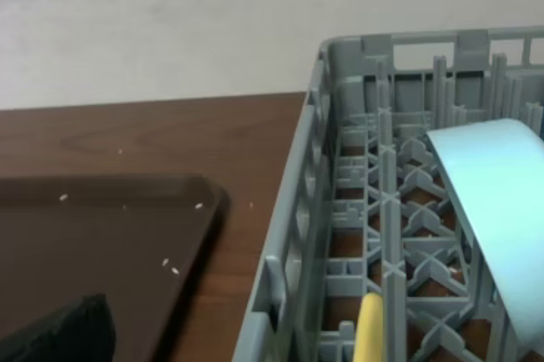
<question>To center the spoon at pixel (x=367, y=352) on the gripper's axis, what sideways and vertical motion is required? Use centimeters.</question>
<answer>right 1.3 cm, then down 12.1 cm</answer>
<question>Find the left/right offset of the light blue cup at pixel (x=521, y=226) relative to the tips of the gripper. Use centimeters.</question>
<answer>right 7.4 cm</answer>
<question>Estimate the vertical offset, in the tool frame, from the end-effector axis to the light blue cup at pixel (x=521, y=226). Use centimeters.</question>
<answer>down 3.6 cm</answer>
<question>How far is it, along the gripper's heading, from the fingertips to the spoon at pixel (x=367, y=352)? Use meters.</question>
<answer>0.109 m</answer>
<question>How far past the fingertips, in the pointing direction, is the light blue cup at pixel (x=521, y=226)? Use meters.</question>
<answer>0.096 m</answer>
